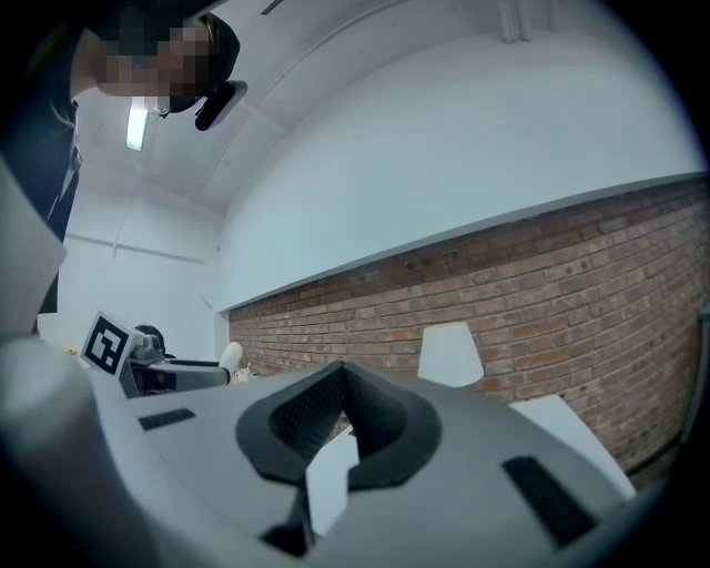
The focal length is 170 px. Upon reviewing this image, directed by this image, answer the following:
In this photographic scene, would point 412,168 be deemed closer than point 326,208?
Yes

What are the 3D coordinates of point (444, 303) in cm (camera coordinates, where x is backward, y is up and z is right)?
(-62.2, -8.1, 36.5)

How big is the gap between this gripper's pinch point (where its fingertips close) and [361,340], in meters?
0.73

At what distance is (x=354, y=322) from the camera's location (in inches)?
32.92

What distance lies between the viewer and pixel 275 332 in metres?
1.19

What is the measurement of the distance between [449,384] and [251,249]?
1570 millimetres

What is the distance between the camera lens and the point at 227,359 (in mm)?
177

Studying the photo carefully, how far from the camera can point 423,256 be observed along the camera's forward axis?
691 mm

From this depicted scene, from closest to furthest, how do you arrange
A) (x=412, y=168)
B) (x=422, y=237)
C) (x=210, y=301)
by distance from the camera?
(x=422, y=237) < (x=412, y=168) < (x=210, y=301)

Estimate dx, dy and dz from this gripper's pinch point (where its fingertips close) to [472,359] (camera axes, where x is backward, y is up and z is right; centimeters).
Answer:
(-29.9, -17.1, 35.3)

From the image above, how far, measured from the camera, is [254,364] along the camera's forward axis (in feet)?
4.39

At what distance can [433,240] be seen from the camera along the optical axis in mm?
590

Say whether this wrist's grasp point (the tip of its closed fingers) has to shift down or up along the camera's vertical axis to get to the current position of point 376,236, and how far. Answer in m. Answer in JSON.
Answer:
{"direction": "up", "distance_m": 0.242}

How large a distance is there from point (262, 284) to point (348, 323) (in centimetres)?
71.0

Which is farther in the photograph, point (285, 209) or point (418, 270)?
point (285, 209)

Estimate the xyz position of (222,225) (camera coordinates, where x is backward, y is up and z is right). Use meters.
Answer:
(-2.036, 0.843, -1.916)

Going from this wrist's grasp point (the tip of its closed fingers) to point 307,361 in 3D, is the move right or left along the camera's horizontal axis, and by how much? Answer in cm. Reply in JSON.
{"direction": "left", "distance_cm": 27.4}

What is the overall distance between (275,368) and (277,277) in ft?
2.35

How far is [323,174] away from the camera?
91.3 cm

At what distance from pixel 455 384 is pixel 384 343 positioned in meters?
0.39

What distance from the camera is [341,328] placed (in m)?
0.87

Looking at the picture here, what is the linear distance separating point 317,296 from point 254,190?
1.46m

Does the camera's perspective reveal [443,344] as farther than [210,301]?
No

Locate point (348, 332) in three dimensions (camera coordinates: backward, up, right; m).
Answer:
(-0.846, -0.254, -0.022)

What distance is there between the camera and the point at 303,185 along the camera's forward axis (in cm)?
100.8

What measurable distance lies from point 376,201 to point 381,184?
8.8 cm

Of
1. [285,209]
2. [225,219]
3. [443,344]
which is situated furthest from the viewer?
[225,219]
